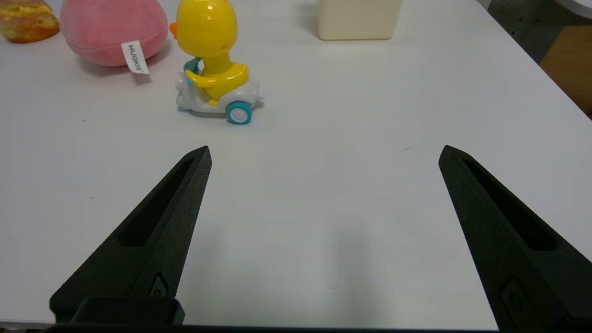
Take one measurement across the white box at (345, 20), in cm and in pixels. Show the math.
True span ≈ 11.1 cm
Edges: (317, 20), (397, 20)
Span in pixels = 397 - 317 = 80 px
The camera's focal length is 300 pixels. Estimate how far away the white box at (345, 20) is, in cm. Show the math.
Distance from the camera = focal length · true span / span in pixels = 300 · 11.1 / 80 = 41.6 cm
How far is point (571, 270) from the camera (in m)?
0.066
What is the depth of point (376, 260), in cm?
21.1
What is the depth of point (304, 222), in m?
0.233
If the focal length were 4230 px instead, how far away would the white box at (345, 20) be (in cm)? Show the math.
Distance from the camera = focal length · true span / span in pixels = 4230 · 11.1 / 80 = 586.9 cm
